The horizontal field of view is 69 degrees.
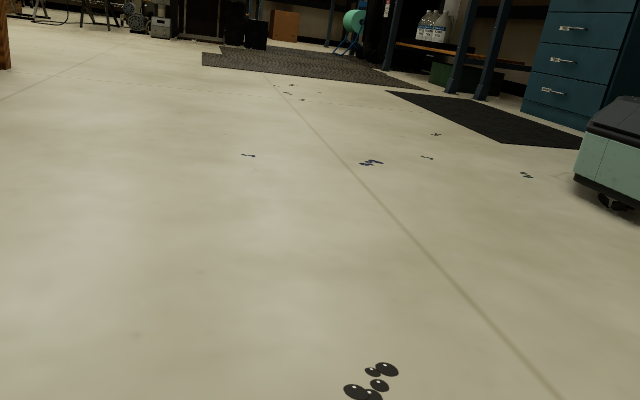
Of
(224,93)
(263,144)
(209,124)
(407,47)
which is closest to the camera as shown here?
(263,144)

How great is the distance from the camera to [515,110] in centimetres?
283.6

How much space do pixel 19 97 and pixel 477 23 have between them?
406.0 centimetres

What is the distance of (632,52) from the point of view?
2146mm

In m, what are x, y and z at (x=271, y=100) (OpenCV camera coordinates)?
(-0.204, -0.419, 1.971)

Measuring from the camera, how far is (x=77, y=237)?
65.7cm

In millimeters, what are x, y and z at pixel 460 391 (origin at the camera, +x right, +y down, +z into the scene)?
(141, 192, 470)

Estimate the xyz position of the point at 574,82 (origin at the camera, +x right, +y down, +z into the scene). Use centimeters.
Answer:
(129.9, -60.0, 239.2)

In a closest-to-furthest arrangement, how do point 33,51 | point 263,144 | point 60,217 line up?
1. point 60,217
2. point 263,144
3. point 33,51

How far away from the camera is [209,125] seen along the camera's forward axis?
1.397 m

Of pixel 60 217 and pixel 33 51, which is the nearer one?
pixel 60 217

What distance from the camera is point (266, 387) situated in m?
0.439

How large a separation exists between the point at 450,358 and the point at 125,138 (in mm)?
944

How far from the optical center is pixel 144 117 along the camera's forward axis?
4.530 feet

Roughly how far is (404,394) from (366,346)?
0.243 feet

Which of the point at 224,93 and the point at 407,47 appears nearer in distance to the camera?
the point at 224,93

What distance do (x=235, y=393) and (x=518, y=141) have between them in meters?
1.687

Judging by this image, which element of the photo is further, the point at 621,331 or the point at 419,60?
the point at 419,60

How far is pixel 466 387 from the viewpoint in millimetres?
476

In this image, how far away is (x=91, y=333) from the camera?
1.562 ft

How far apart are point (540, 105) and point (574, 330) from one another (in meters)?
2.341

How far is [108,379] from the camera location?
0.422 metres

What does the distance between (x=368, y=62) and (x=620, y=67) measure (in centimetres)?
333.4
